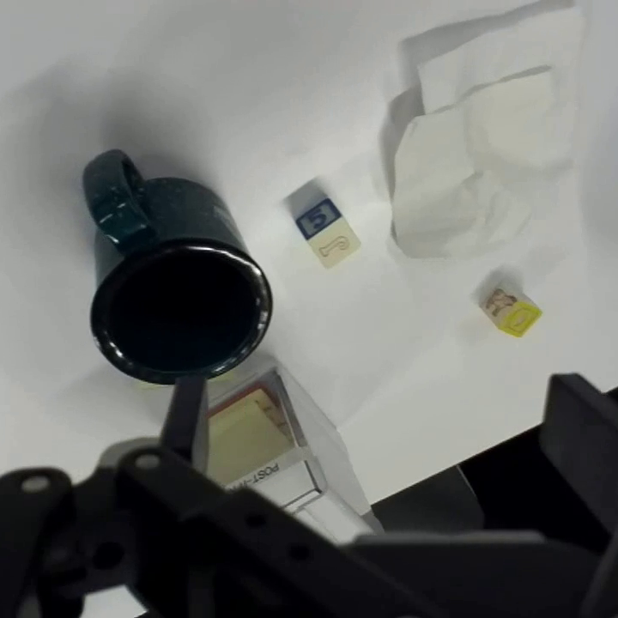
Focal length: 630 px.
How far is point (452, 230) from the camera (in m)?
0.46
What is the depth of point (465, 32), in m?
0.40
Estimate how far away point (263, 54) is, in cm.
37.6
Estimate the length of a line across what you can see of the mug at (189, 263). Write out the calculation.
Actual size ≈ 8.6 cm
Endpoints: (97, 269), (253, 260)
Size in pixels = √((253 - 97)² + (269 - 260)²) = 156 px
